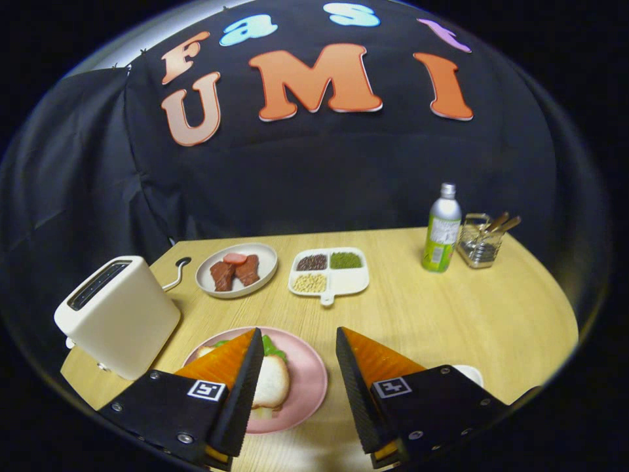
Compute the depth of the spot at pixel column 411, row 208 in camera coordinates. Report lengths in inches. 24.7 inches
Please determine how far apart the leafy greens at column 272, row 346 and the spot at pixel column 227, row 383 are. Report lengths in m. 0.217 meters
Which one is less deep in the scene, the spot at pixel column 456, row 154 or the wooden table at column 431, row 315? The wooden table at column 431, row 315
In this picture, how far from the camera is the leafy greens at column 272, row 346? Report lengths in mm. 259 millimeters
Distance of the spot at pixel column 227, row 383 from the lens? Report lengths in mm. 69 millimeters
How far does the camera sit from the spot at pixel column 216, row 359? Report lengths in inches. 3.5 inches
